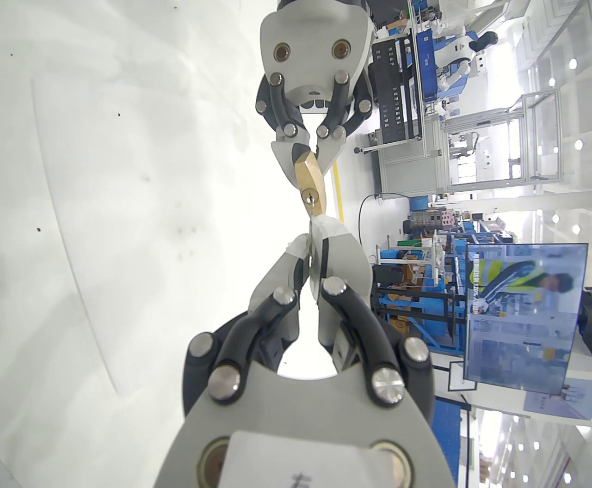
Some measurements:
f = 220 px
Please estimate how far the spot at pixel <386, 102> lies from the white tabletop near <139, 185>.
274.2 cm
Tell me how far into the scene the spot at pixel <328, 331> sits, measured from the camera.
9.3 cm
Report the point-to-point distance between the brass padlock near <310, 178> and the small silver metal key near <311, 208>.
2.0 cm
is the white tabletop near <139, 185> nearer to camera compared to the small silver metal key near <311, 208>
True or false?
false
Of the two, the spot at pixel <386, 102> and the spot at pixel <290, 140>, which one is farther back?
the spot at pixel <386, 102>
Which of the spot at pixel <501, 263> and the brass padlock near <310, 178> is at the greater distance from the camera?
the spot at pixel <501, 263>
